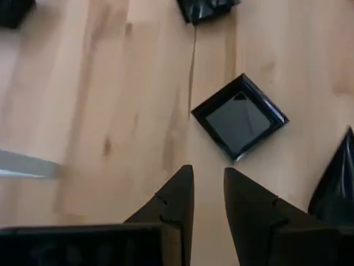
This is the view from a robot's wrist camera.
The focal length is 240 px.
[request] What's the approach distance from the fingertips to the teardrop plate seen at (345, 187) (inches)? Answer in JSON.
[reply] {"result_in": 2.3}
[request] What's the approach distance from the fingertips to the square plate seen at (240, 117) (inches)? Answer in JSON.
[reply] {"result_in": 4.5}
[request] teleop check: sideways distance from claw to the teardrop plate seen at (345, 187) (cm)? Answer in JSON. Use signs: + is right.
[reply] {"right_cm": 10.9}
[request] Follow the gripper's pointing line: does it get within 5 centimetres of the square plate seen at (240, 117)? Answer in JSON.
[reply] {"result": true}
